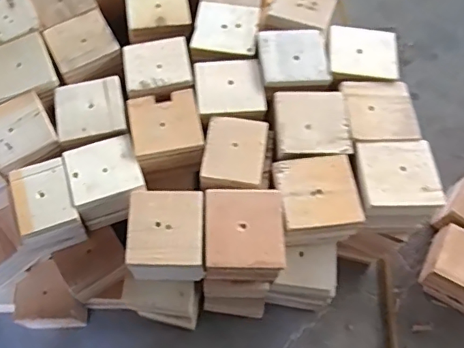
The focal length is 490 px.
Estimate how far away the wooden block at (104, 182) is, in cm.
66.7
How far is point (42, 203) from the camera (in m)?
0.616
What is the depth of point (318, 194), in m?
0.606
